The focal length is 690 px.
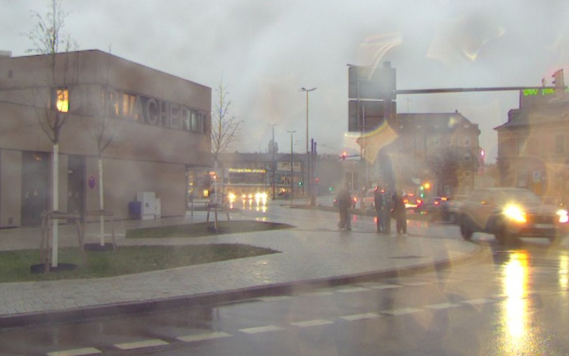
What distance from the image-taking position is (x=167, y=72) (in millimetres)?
37394

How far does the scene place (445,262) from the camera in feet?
46.7

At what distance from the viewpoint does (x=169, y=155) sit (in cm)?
3760

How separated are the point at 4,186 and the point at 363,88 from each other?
13907mm

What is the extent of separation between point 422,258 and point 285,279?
13.7 ft

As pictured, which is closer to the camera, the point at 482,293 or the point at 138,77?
the point at 482,293

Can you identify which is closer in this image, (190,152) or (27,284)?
(27,284)

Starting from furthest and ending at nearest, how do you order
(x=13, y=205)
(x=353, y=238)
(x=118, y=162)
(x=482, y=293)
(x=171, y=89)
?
1. (x=171, y=89)
2. (x=118, y=162)
3. (x=13, y=205)
4. (x=353, y=238)
5. (x=482, y=293)

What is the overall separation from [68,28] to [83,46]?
1815 centimetres

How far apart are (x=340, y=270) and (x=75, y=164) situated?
20.7 m

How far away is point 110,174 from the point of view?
1244 inches

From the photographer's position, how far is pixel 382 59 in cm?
2649

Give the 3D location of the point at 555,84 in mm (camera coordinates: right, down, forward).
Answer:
(10941, -3708, 29805)

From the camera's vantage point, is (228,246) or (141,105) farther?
(141,105)

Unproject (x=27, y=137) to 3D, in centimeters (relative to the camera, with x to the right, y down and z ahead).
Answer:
(-1002, -152, 2605)

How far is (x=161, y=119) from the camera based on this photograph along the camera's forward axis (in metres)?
36.8

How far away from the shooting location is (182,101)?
39.2m

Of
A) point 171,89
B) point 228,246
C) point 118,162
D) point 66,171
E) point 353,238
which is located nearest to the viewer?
point 228,246

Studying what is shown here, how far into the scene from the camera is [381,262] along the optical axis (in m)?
13.2

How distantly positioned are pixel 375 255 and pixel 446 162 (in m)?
65.9

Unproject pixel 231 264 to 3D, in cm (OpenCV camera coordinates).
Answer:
(-100, 151, 1258)

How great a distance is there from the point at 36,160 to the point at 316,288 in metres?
19.8

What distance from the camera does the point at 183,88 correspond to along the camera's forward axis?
39.2 meters
